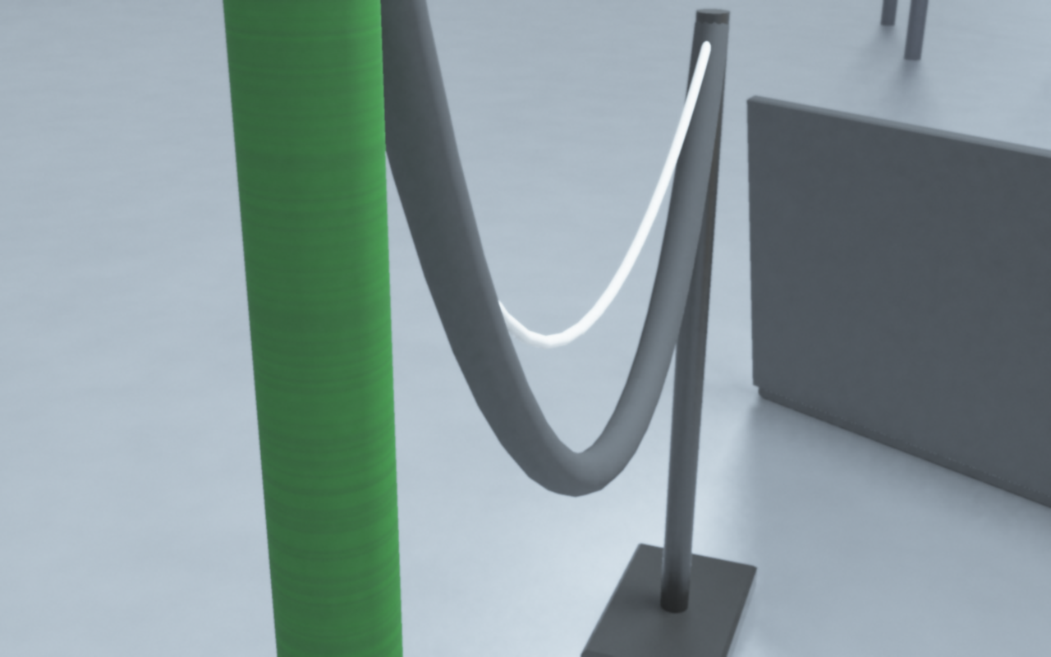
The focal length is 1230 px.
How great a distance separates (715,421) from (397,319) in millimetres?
275

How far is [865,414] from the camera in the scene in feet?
2.456

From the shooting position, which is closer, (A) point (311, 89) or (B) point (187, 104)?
(A) point (311, 89)

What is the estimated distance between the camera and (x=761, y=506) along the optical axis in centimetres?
68.1

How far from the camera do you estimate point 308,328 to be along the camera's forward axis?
0.633 feet

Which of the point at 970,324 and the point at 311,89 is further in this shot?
the point at 970,324

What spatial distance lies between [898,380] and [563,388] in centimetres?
21.8

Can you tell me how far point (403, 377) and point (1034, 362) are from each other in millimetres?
399

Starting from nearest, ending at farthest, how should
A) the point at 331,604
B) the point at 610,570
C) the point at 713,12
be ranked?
1. the point at 331,604
2. the point at 713,12
3. the point at 610,570

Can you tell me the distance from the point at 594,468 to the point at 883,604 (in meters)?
0.289

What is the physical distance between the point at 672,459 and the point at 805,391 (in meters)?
0.267

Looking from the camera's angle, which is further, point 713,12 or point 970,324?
point 970,324

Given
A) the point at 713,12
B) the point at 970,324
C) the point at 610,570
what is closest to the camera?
the point at 713,12

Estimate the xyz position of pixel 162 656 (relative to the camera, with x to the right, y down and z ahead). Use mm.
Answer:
(-164, 148, 553)

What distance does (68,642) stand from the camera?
0.562m

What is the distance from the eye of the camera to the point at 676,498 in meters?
0.540

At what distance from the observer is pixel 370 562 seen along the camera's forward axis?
213 millimetres

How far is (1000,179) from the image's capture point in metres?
0.620

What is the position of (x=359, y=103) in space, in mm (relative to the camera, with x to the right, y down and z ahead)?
(-25, -34, 184)

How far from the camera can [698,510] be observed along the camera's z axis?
67.6 cm

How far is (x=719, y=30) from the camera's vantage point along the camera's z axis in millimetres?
462

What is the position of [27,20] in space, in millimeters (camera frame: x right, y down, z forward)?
(-939, -581, 2311)

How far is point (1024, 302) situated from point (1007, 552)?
0.428ft
